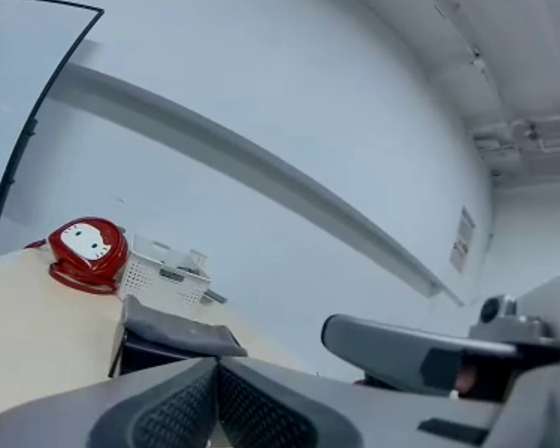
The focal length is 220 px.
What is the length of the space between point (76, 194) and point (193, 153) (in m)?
0.603

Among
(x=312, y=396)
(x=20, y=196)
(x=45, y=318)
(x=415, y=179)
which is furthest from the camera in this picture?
(x=415, y=179)

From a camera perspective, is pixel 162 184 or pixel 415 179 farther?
pixel 415 179

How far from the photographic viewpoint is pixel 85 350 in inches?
9.49

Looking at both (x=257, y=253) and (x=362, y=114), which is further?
(x=362, y=114)

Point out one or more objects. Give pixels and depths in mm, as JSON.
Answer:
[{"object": "box", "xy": [144, 351], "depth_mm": 256}]

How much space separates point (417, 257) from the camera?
165.6cm

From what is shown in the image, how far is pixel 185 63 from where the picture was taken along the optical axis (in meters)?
0.861

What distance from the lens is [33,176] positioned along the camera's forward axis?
64.6cm

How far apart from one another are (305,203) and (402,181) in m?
0.741

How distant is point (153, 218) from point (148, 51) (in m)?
0.799

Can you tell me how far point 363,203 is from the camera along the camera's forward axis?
1.347 m

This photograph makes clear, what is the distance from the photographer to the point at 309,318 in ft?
4.534

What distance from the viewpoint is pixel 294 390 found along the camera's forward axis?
2.83 inches

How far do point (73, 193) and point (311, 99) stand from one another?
128.9 centimetres

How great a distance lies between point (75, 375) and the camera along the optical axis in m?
0.184

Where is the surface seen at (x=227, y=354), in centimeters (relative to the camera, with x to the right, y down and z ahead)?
(-8.4, 23.6, 36.0)

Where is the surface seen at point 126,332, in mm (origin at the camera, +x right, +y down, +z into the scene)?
(-217, 161, 253)
